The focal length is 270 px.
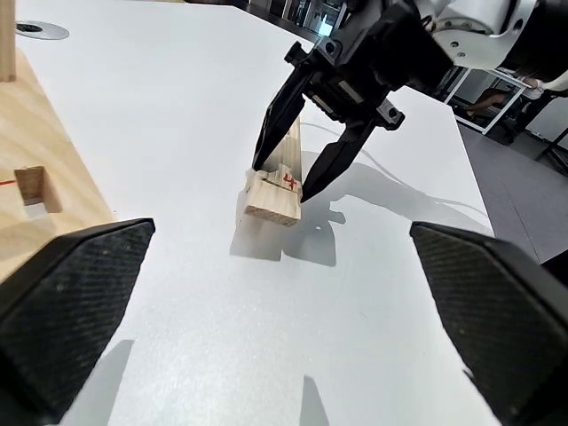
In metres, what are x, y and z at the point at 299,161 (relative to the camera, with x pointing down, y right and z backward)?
(-0.045, 0.013, -0.208)

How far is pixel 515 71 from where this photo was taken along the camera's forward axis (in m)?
0.21

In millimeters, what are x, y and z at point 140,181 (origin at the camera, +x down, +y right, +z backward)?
(-28, -104, -197)

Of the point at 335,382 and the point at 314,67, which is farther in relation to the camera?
the point at 314,67

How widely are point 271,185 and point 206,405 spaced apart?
0.395 ft

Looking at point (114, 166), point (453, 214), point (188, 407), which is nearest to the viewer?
point (188, 407)

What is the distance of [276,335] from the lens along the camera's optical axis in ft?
0.49

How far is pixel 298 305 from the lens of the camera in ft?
0.55

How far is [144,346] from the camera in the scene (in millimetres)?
124

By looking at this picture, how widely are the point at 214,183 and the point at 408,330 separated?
0.596 ft

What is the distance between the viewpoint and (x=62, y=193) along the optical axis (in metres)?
0.14

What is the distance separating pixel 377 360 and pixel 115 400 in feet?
0.44

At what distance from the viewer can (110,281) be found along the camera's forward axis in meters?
0.07

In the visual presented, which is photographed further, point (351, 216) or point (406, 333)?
point (351, 216)

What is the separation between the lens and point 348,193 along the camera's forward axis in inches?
11.15

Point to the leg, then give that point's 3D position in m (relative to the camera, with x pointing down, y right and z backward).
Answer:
[276, 195], at (-0.016, -0.004, -0.171)

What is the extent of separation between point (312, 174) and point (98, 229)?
0.16 meters

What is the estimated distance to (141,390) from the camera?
0.369 ft
